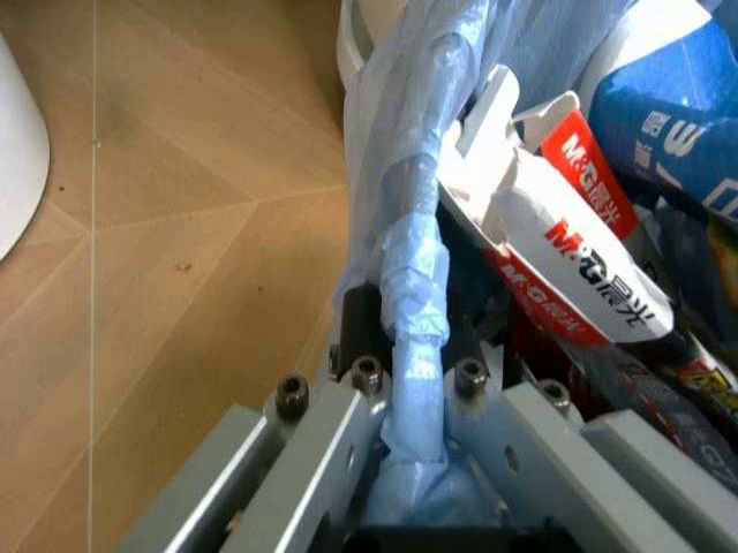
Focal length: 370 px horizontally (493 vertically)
Question: I'm trying to tell which is farther from the camera, point <151, 46> or point <100, 148>.
Answer: Point <151, 46>

Question: the depth at point <315, 77>?
Answer: 63.7 cm

Question: Compare the depth of point <329, 209> and point <138, 332>; which is closer to the camera?
Answer: Point <138, 332>

Question: Tell me the distance between point <329, 209> and point <315, 77>.
Answer: 21.3 cm

Question: Estimate, in the real 3D scene, the distance from point <100, 148> to point <138, 332>.
Answer: 22.3 cm

Question: Taking depth into account, what's the distance between point <145, 89> and point <24, 447>?
Answer: 39.1 cm

Question: I need to know: is point <145, 89> over 40 cm from the camera?
Answer: Yep

Question: Can you tell how far point <24, 447> is from the camera?
Answer: 35.1 cm

